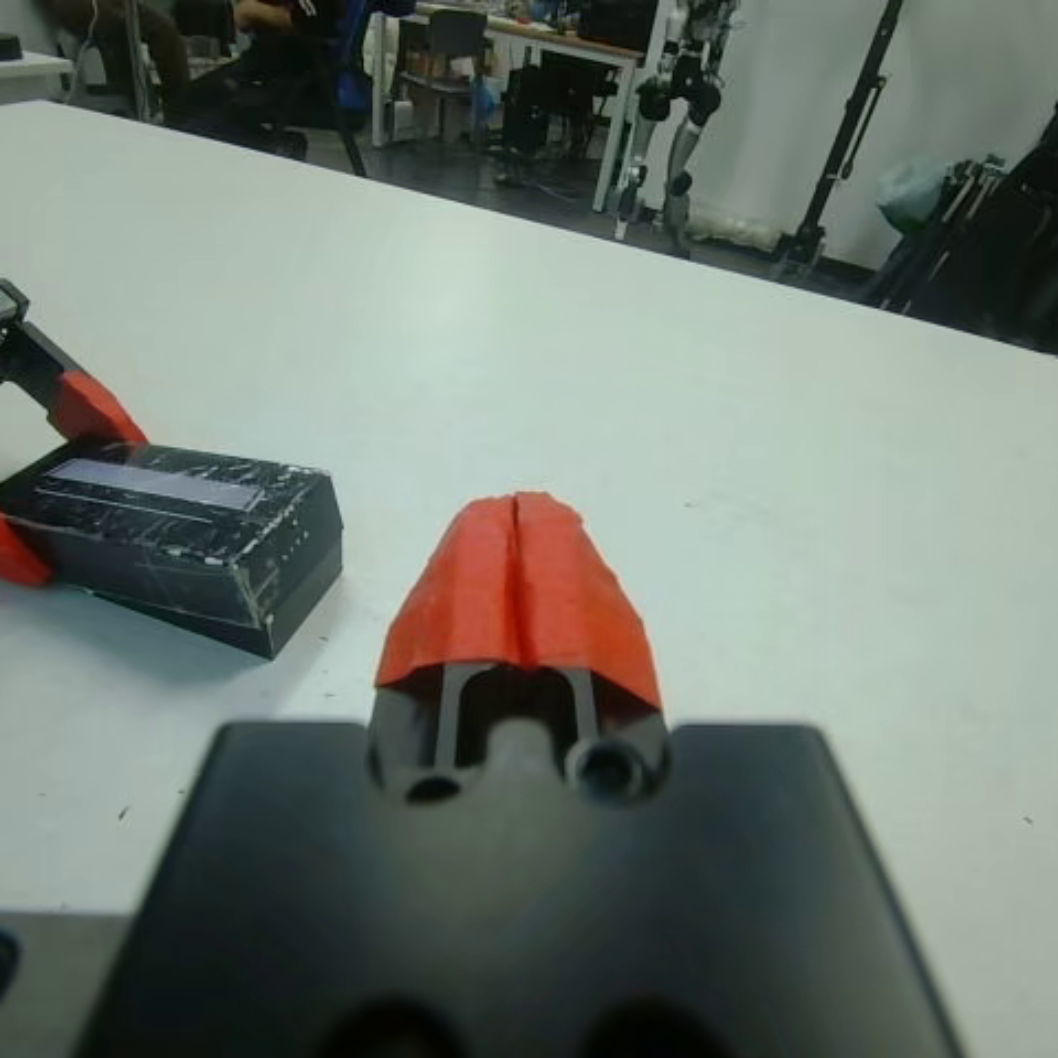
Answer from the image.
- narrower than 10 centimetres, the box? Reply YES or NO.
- YES
